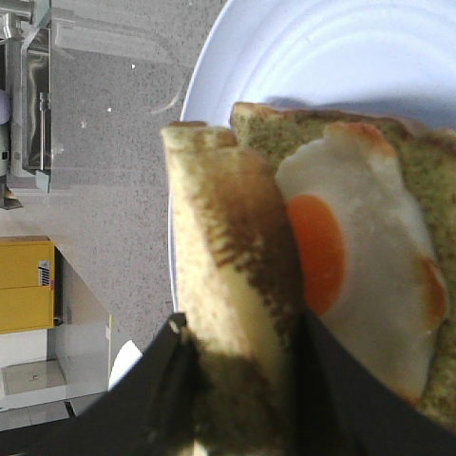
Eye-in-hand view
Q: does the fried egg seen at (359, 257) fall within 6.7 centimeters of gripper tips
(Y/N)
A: Y
